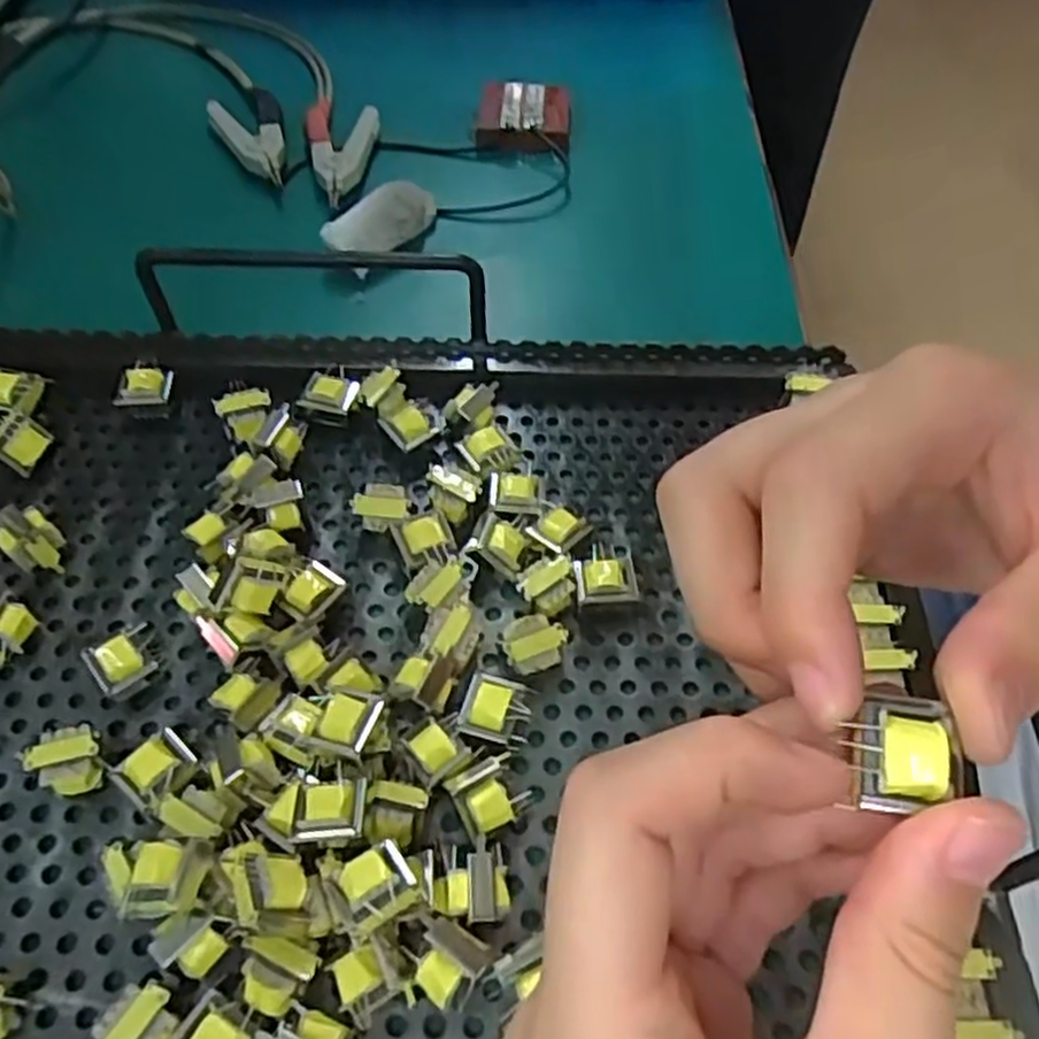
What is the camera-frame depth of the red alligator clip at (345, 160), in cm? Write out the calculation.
Edges: (330, 105), (330, 207)
True span parallel to the image plane ≈ 5.3 cm
Span in the image = 207 - 105 = 102 px
Focal length ≈ 850 px
Distance = focal length · true span / span in the image = 850 · 5.3 / 102 = 44.2 cm
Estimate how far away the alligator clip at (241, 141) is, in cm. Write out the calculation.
Edges: (255, 86), (255, 176)
True span parallel to the image plane ≈ 4.7 cm
Span in the image = 176 - 86 = 90 px
Distance = focal length · true span / span in the image = 850 · 4.7 / 90 = 44.4 cm
